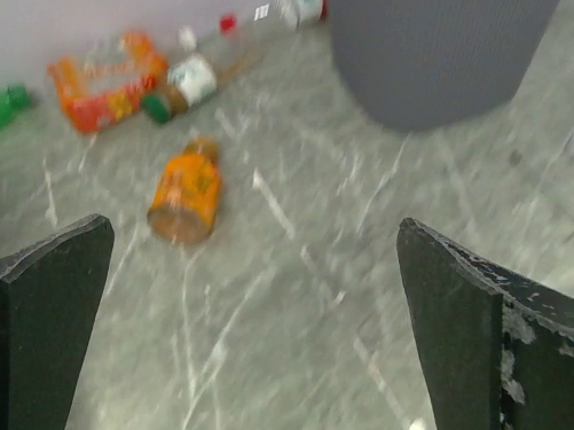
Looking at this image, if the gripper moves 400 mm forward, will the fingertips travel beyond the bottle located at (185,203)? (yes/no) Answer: yes
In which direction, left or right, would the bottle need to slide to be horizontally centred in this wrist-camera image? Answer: right
